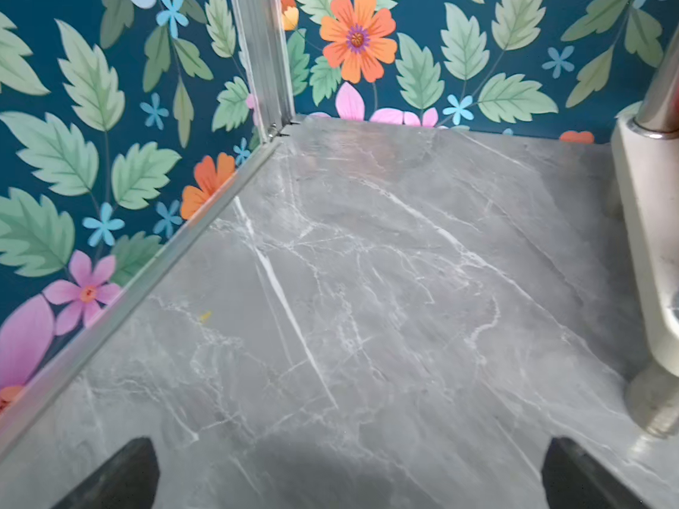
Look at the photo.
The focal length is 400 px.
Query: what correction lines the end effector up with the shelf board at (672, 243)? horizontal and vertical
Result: Right: 148 millimetres, then up: 3 millimetres
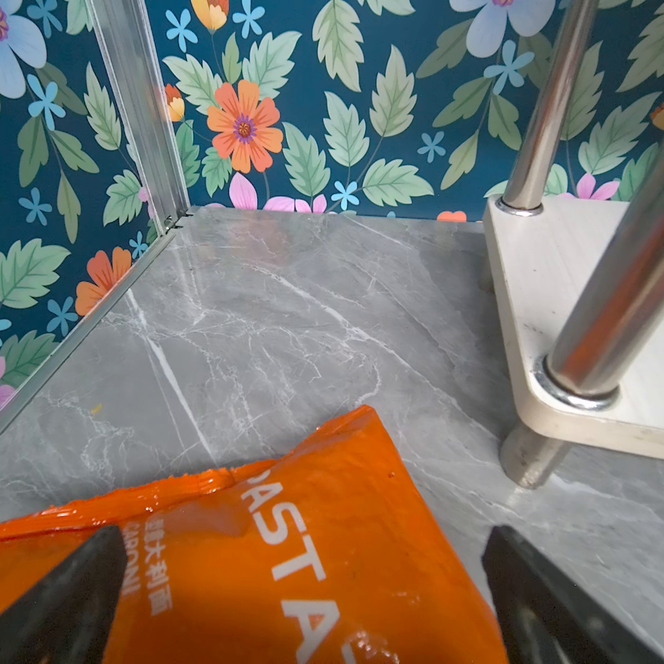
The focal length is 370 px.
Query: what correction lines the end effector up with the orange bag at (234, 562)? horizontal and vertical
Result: Left: 22 millimetres, then down: 23 millimetres
